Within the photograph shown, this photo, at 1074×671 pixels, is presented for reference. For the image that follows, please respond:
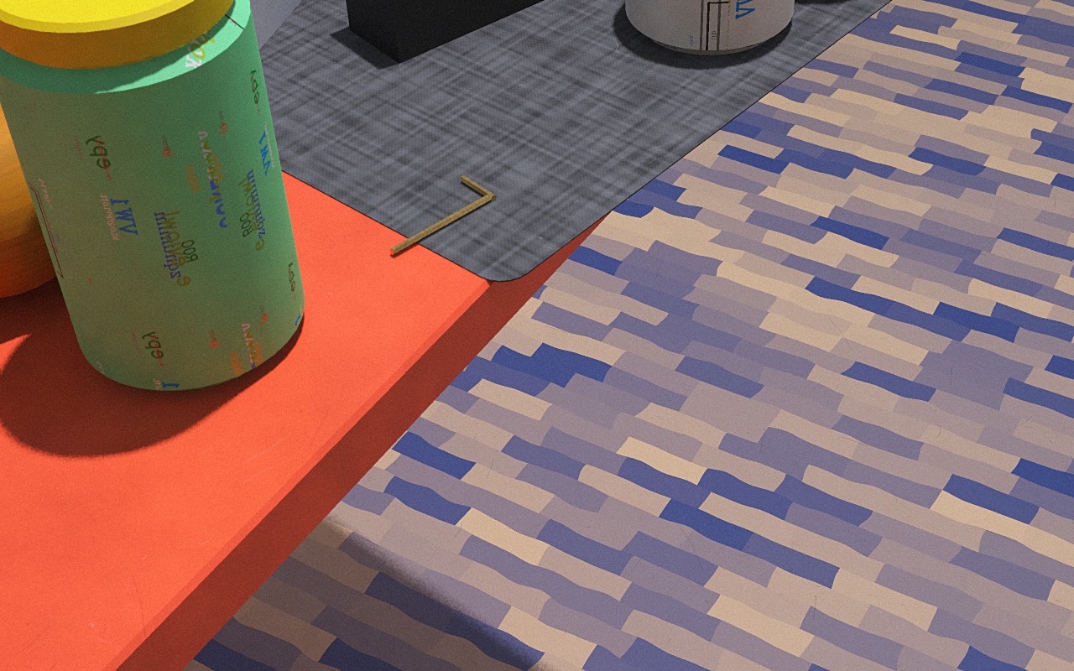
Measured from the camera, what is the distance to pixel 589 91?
0.647 meters

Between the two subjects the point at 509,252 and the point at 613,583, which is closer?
the point at 509,252

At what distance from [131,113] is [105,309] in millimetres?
80

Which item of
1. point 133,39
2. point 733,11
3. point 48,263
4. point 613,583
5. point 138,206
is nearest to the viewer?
point 133,39

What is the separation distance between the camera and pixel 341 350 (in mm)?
528

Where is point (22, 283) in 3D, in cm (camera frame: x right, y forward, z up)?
(-18.4, 53.6, 1.8)

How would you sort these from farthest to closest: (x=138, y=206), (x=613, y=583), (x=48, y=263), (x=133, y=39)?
1. (x=613, y=583)
2. (x=48, y=263)
3. (x=138, y=206)
4. (x=133, y=39)

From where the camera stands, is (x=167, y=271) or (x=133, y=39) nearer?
(x=133, y=39)

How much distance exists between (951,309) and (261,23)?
1.190 meters

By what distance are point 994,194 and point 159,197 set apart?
1573 millimetres

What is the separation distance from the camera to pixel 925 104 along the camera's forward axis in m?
2.022

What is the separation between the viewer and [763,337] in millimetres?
1683

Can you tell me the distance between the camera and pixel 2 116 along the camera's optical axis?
0.522m

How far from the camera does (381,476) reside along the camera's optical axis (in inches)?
60.86

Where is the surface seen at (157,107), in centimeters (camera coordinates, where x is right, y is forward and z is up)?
(-11.1, 43.7, 6.7)

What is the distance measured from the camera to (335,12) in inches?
27.85

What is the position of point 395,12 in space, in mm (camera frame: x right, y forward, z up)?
(-62, 654, 141)

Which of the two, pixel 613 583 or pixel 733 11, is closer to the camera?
pixel 733 11

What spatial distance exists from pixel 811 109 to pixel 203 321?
1635 mm

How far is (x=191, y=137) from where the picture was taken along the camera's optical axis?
44.9 centimetres

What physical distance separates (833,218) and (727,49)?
1219mm

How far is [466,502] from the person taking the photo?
1.514 metres

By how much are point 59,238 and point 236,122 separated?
0.071 metres
